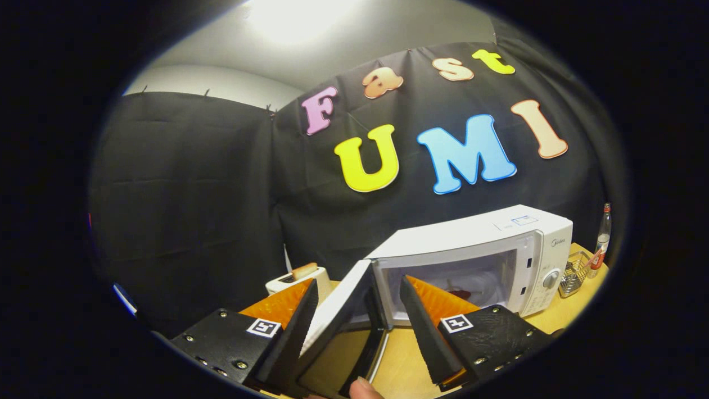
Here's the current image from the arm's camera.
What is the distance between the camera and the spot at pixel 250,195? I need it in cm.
Its depth is about 92.0 cm.

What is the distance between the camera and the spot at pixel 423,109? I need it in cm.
Its depth is about 69.9 cm.

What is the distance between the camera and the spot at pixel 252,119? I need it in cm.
Its depth is about 105.3 cm.

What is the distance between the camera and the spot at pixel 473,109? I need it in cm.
Its depth is about 56.9 cm.

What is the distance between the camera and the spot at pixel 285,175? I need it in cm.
Its depth is about 103.4 cm.

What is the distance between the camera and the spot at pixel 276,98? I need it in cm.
Its depth is about 174.3 cm.

